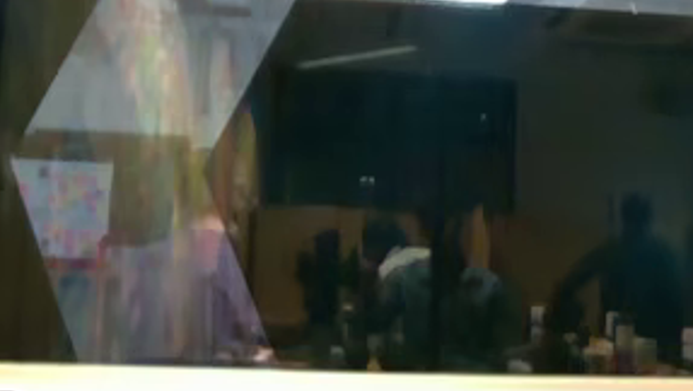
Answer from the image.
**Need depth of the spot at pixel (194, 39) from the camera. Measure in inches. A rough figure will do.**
35 inches.

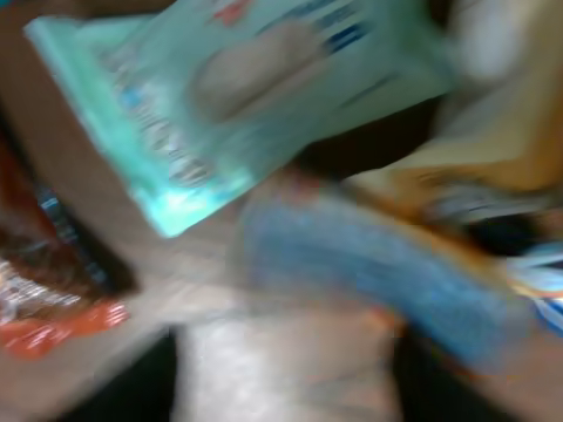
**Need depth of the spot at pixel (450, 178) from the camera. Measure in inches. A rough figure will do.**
4 inches.

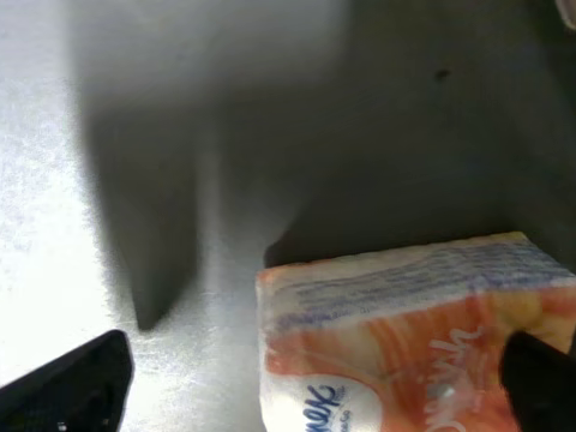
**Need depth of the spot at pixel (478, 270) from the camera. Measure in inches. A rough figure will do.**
3 inches.

